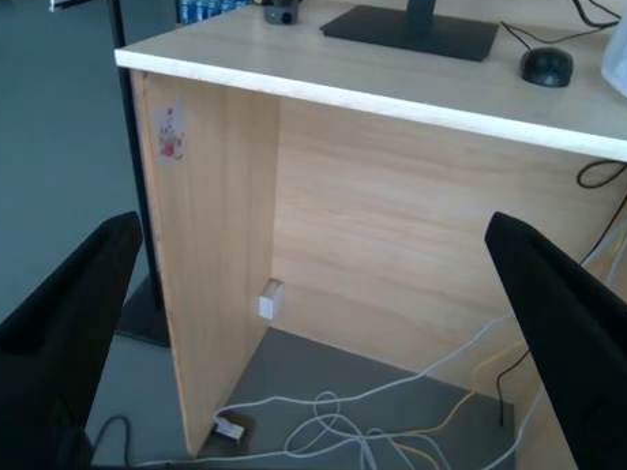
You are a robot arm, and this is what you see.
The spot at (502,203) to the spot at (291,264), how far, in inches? 20.8 in
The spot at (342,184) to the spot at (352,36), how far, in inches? 17.0 in
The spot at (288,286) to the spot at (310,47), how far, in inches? 30.2 in
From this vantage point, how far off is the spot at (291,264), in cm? 117.8 cm
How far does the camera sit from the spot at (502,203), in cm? 93.0 cm
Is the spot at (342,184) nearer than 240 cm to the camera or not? yes
